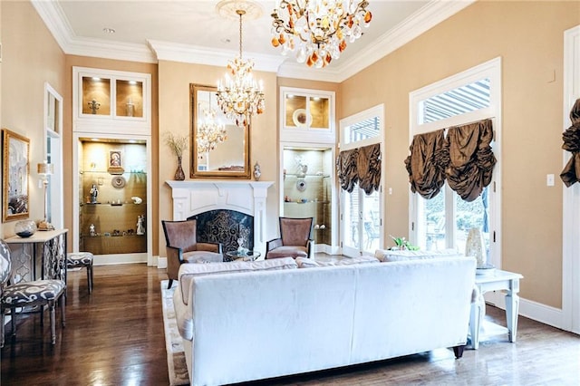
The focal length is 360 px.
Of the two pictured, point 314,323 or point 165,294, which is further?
point 165,294

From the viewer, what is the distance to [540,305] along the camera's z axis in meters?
3.80

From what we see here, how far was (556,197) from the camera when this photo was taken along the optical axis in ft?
11.9

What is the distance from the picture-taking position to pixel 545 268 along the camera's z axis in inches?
148

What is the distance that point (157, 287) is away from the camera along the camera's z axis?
5305 millimetres

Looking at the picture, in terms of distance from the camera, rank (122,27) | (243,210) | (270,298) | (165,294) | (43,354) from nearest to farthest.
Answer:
(270,298) → (43,354) → (165,294) → (122,27) → (243,210)

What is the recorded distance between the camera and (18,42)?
411 cm

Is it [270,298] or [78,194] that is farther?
[78,194]

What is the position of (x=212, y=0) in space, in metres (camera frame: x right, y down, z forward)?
(-1.07, -2.67, 5.02)

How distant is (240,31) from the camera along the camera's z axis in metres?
5.55

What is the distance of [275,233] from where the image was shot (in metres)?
7.48

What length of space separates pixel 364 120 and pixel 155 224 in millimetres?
4519

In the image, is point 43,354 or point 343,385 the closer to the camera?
point 343,385

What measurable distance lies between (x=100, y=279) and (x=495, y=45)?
650 centimetres

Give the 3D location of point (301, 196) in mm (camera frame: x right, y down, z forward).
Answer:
(260, 73, 8320)

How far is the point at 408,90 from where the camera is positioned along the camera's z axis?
5.80 metres

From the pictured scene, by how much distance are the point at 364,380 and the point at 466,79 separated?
3940 millimetres

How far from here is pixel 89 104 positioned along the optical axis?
265 inches

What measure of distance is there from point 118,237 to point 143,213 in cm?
68

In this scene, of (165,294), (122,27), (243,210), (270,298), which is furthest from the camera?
(243,210)

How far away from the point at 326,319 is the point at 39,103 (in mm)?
4851

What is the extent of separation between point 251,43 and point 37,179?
406 centimetres

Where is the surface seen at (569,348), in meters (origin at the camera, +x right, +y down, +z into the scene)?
(2.44, 1.36, 3.16)
